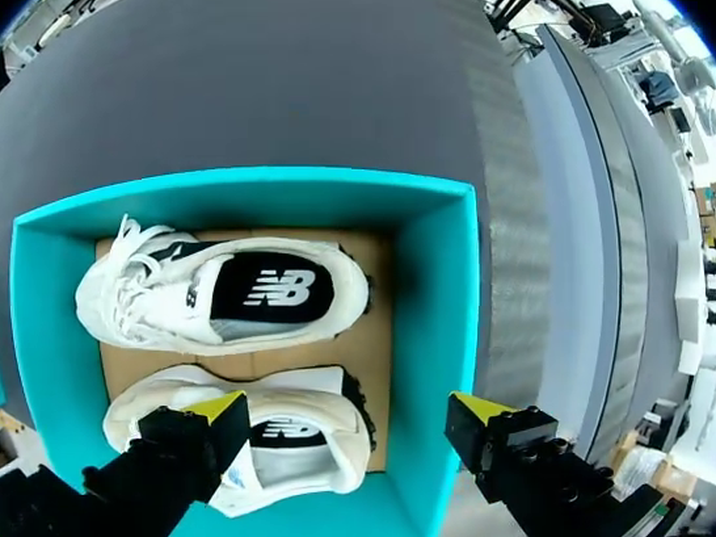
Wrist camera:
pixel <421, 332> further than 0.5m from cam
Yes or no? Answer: No.
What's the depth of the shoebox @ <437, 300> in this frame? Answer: I'd estimate 19.2cm.
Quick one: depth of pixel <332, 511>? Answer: Pixel <332, 511> sits about 19.9cm away.
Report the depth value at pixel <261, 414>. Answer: About 17.2cm from the camera.
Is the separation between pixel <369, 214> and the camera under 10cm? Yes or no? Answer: No.
